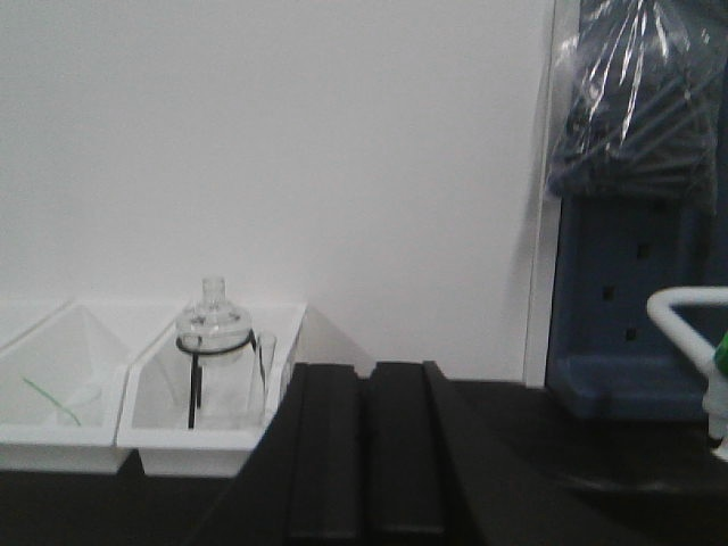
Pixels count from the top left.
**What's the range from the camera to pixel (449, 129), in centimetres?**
67.9 centimetres

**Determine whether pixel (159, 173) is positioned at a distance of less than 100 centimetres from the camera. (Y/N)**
Y

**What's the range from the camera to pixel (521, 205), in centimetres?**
70.0 centimetres

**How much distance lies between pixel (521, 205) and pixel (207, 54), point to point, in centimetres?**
42.0 centimetres

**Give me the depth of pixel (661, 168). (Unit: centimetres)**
58.9 centimetres

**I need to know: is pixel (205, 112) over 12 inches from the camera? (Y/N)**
Y

